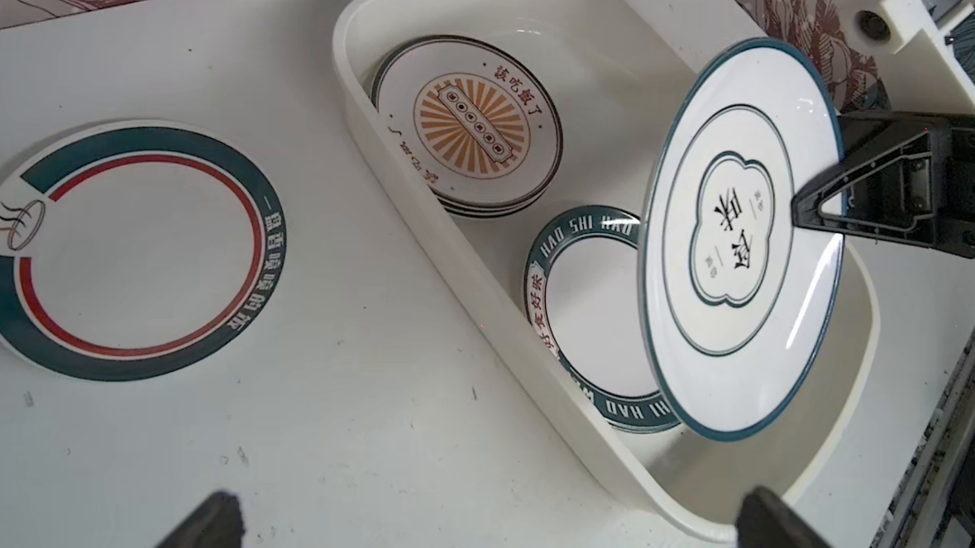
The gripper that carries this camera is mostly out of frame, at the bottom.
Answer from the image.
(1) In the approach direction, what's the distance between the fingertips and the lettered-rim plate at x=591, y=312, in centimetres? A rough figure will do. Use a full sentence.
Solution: The forward distance from the fingertips along the gripper's pointing direction to the lettered-rim plate at x=591, y=312 is 32 cm.
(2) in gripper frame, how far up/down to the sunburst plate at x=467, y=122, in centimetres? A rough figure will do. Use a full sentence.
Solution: The up/down offset of the sunburst plate at x=467, y=122 from the tool axis, in the gripper frame, is 9 cm down.
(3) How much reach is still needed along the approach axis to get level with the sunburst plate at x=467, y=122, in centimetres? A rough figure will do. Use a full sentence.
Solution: Only counting the approach direction, the sunburst plate at x=467, y=122 is forward of the fingertip plane by 43 cm.
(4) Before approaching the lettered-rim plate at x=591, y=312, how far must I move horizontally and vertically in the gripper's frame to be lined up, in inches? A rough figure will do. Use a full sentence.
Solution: To center the lettered-rim plate at x=591, y=312 on the tool axis, the gripper moves 4 in to the right and 8 in down.
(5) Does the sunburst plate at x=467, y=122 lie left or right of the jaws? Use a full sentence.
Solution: Relative to my fingers, the sunburst plate at x=467, y=122 is on my left.
